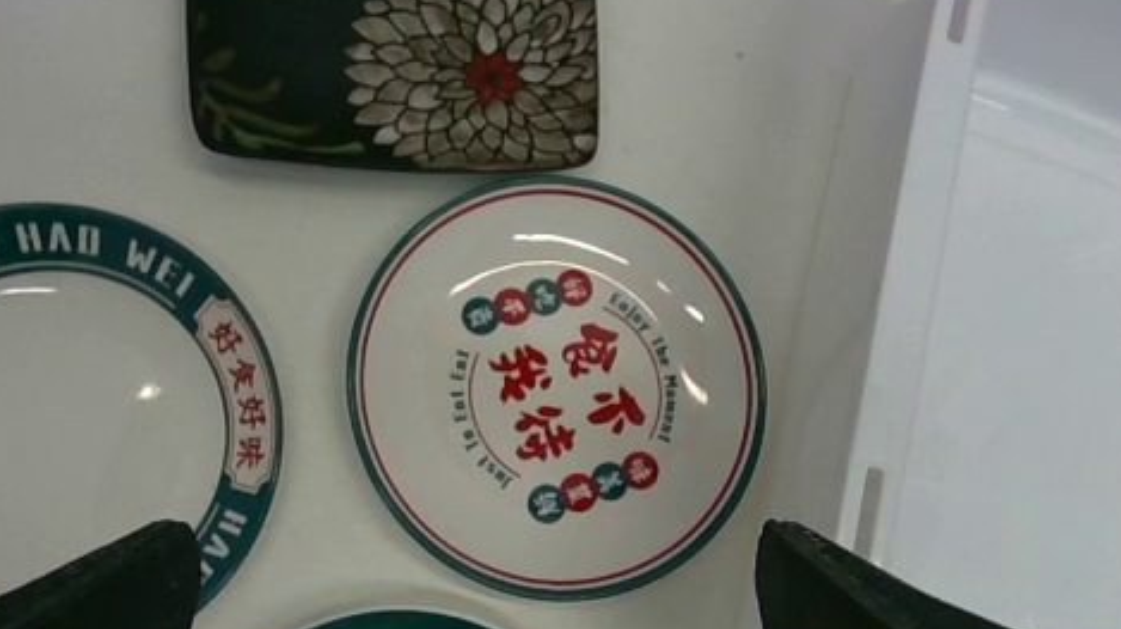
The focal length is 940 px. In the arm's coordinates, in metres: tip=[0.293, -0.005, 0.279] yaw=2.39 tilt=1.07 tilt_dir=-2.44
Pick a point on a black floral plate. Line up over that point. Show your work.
Black floral plate: at (390, 5)
Going straight down, the gripper lands at: (376, 581)
Error right in the image ≈ 0.000 m
Error up in the image ≈ 0.277 m
Image right, in the arm's axes = (cos(yaw), sin(yaw)) = (cos(2.39), sin(2.39)) = (-0.731, 0.683)
Image up, in the arm's axes = (-sin(yaw), cos(yaw)) = (-0.683, -0.731)
Move = error right · image right + error up · image up = 0.000 · (-0.731, 0.683) + 0.277 · (-0.683, -0.731) = (-0.189, -0.202) m
Target = tip + move = (0.293, -0.005) + (-0.189, -0.202) = (0.104, -0.207) m
Distance to move = √((-0.189)² + (-0.202)²) = 0.277 m
Lined up before moving (within 0.02 m)? 0.277 ≥ 0.02, so no
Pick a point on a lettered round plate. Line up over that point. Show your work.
Lettered round plate: at (29, 383)
Going straight down, the gripper lands at: (376, 581)
Error right in the image ≈ -0.150 m
Error up in the image ≈ 0.083 m
Image right, in the arm's axes = (cos(yaw), sin(yaw)) = (cos(2.39), sin(2.39)) = (-0.731, 0.683)
Image up, in the arm's axes = (-sin(yaw), cos(yaw)) = (-0.683, -0.731)
Move = error right · image right + error up · image up = -0.150 · (-0.731, 0.683) + 0.083 · (-0.683, -0.731) = (0.053, -0.163) m
Target = tip + move = (0.293, -0.005) + (0.053, -0.163) = (0.346, -0.168) m
Distance to move = √(0.053² + (-0.163)²) = 0.171 m
Lined up before moving (within 0.02 m)? 0.171 ≥ 0.02, so no
